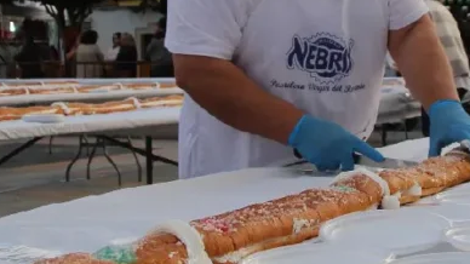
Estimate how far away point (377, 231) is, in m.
1.463
